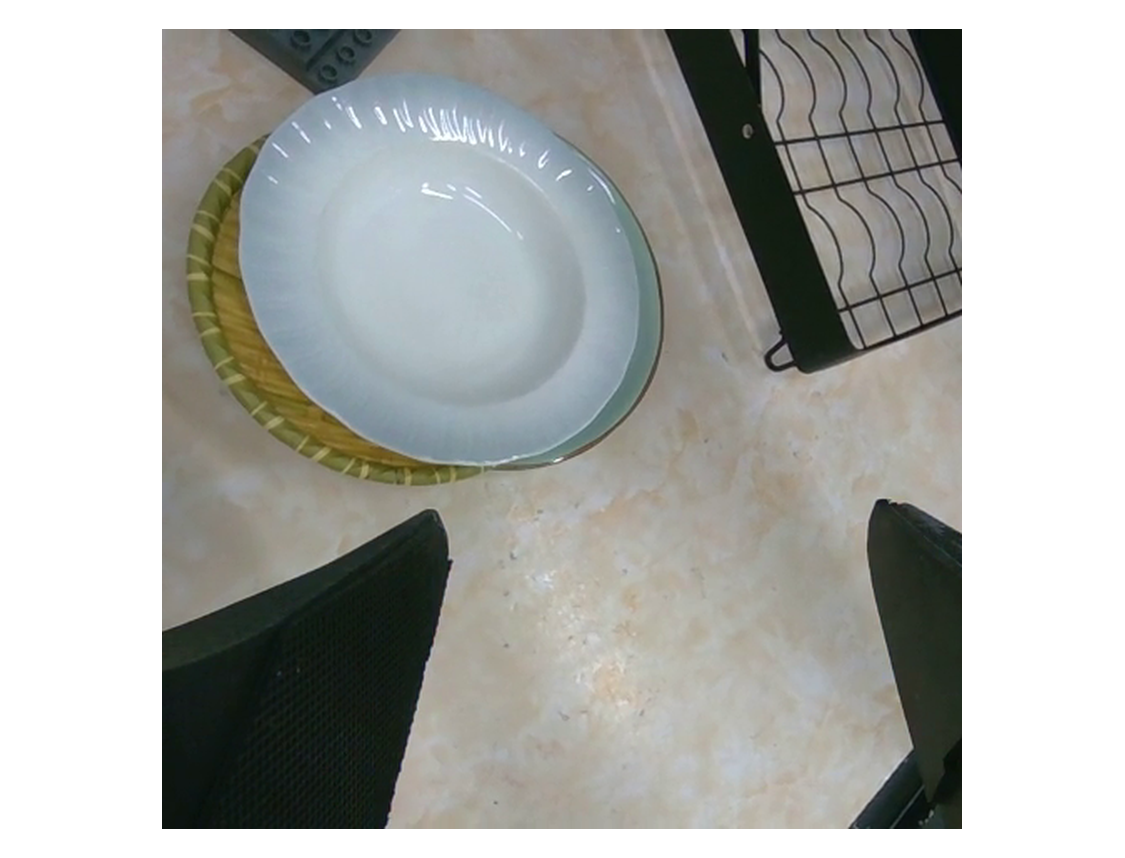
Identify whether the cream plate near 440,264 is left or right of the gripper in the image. left
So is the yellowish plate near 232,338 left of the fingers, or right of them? left
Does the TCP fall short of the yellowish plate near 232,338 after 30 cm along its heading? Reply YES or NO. NO
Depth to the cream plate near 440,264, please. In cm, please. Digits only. 35.3
